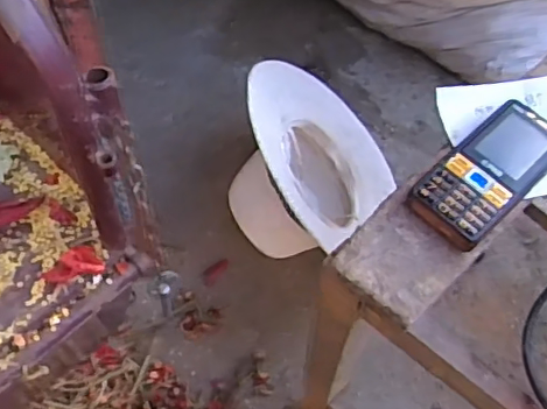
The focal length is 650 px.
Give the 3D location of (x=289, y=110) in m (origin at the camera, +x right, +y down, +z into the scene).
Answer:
(0.021, -0.123, 0.854)

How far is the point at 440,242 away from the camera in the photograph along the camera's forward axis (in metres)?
0.438

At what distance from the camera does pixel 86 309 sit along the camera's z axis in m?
0.467

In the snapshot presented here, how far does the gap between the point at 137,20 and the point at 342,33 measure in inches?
14.13

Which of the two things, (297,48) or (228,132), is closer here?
(228,132)

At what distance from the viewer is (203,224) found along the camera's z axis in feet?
3.151

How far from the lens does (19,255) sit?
1.554 feet

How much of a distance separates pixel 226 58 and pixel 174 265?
35.3cm

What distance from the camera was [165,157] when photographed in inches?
39.65

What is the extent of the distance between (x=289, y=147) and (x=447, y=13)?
15.71 inches

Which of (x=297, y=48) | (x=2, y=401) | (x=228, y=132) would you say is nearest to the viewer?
(x=2, y=401)

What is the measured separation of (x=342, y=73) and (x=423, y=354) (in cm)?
73.2

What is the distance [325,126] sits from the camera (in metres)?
0.938

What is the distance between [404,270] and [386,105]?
664 mm

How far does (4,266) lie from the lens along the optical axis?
1.540 ft

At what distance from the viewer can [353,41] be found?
1.121m

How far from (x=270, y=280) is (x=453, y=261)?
1.568 feet

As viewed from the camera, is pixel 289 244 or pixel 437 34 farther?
pixel 437 34

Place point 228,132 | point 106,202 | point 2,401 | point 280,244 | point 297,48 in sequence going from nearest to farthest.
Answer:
point 106,202 < point 2,401 < point 280,244 < point 228,132 < point 297,48

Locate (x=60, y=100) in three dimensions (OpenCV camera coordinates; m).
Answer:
(-0.112, -0.054, 0.344)

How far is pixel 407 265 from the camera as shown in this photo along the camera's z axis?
1.419ft

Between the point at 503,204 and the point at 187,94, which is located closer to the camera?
the point at 503,204

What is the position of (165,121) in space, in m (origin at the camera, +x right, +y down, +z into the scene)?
(-0.171, -0.130, 1.032)
